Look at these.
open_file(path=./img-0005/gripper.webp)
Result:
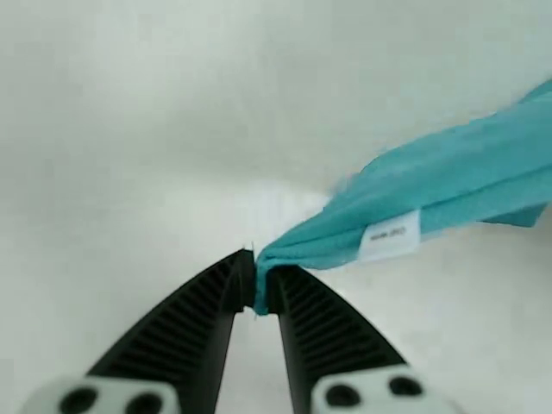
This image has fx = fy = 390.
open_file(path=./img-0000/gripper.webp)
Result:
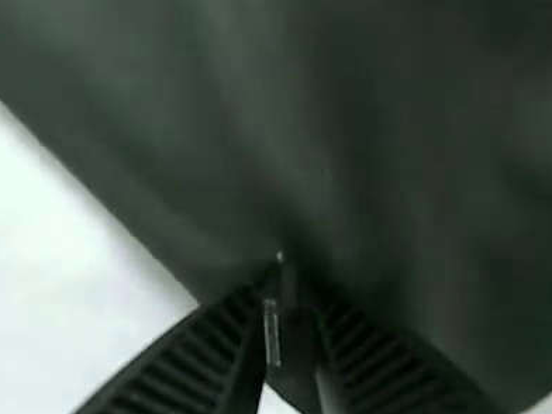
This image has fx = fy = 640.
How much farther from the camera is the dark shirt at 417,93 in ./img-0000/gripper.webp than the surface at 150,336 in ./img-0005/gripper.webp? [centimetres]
4.1 centimeters

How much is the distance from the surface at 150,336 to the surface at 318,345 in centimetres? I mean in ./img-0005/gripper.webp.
3.9 centimeters

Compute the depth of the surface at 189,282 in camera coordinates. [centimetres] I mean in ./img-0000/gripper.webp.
15.0 centimeters

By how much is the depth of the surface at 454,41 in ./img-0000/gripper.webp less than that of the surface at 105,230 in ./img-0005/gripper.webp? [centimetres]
15.0 centimeters

